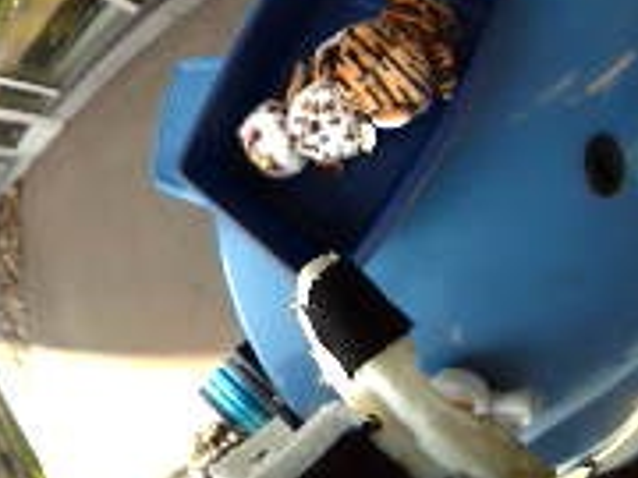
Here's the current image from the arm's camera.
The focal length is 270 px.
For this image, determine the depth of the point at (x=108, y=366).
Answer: 68.1 inches
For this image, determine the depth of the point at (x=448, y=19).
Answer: 7.6 inches
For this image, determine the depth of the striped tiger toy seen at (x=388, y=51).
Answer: 7.4 inches
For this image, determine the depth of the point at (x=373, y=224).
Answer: 9.7 inches
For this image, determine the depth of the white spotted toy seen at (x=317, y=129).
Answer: 9.8 inches
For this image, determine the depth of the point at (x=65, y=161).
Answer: 64.1 inches
